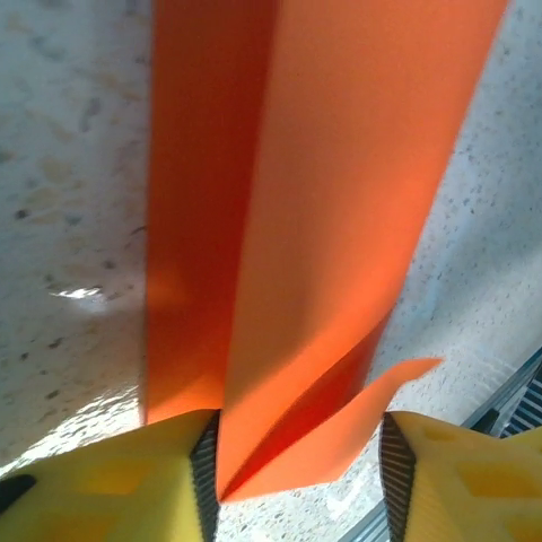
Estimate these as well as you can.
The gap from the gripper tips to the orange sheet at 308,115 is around 7 centimeters.
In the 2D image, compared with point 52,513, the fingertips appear higher.
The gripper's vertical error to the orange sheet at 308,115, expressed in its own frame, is 6 centimeters up.
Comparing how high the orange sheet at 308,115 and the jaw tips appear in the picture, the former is higher.
